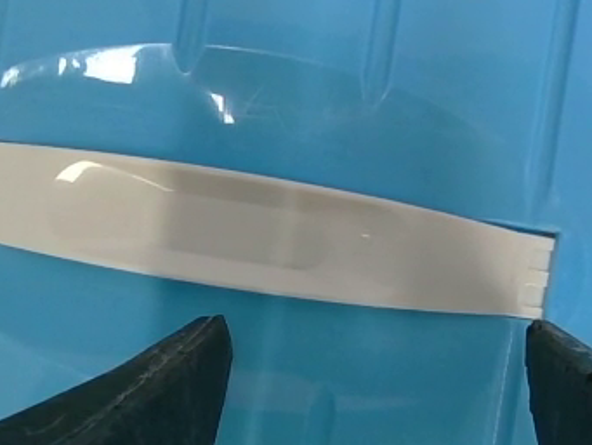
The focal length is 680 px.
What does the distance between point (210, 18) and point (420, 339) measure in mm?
85

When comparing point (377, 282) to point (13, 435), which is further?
point (377, 282)

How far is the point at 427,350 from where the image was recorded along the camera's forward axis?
0.495 ft

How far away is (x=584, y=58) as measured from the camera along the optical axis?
6.01 inches

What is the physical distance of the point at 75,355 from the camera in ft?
0.49

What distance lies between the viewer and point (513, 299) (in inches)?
5.93

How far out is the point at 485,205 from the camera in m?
0.15

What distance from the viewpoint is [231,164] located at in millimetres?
153

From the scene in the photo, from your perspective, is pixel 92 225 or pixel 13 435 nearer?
pixel 13 435

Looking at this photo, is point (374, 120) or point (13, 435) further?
point (374, 120)

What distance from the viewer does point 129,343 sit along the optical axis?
0.15 metres

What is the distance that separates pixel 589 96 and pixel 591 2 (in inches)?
0.86

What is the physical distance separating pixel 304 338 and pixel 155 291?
3.4cm

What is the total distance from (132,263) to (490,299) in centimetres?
7.9

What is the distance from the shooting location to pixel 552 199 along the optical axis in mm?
152

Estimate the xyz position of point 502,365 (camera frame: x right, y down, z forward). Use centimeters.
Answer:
(4.8, 3.3, 15.1)

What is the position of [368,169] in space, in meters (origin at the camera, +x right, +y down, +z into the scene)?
(0.017, -0.012, 0.153)

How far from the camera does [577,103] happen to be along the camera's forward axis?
15.3 centimetres

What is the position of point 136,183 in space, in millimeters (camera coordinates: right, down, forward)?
(-34, -8, 150)

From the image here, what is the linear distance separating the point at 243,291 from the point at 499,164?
0.07 metres
